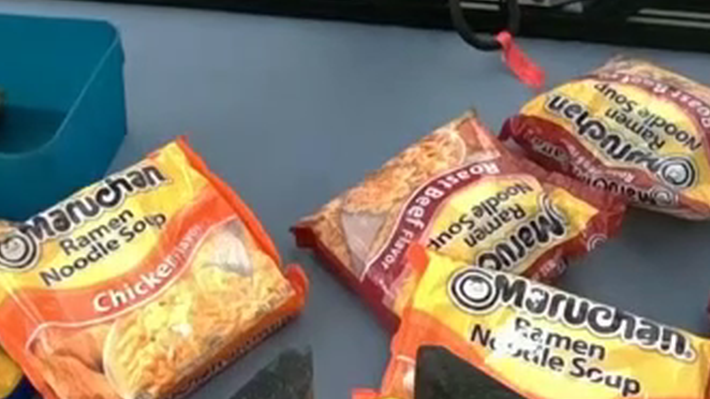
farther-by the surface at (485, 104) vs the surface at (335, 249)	12.8 centimeters
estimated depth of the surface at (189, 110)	46.7 centimeters
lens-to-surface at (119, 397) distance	28.1 centimeters
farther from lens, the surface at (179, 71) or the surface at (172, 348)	the surface at (179, 71)
